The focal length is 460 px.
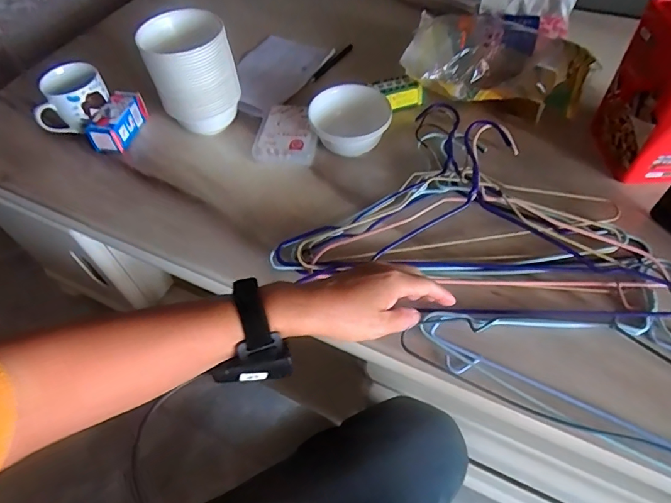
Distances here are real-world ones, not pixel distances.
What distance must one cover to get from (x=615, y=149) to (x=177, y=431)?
3.003 ft

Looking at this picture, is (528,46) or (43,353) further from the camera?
(528,46)

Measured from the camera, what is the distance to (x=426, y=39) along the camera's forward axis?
2.283 ft

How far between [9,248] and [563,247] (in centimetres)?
126.6

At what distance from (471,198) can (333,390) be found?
600 millimetres

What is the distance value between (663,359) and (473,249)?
0.22 meters

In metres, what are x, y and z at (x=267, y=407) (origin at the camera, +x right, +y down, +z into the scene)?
(-0.140, 0.321, 0.944)

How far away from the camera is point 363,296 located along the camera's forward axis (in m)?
0.39

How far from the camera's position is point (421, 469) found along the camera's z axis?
1.431 ft

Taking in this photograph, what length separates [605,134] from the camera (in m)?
0.63

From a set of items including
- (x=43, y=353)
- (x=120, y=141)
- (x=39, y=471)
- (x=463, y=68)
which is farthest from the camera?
(x=39, y=471)

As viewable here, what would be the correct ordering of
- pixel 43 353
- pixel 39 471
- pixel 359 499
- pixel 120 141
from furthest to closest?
pixel 39 471 > pixel 120 141 > pixel 359 499 > pixel 43 353

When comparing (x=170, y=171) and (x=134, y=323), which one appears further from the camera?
(x=170, y=171)

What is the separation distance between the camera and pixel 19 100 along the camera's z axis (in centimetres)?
75.8

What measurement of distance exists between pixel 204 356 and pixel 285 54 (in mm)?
640

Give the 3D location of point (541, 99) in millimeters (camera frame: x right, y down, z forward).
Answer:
(285, -210, 634)

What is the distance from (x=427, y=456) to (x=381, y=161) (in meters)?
0.39

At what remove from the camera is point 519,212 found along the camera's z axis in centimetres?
55.8

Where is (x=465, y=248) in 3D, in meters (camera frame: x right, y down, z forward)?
(0.157, -0.004, 0.555)

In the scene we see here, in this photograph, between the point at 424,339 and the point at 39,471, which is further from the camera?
the point at 39,471

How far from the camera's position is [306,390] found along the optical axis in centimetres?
99.1

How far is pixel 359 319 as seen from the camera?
0.38 metres

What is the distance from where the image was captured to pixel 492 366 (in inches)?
18.50
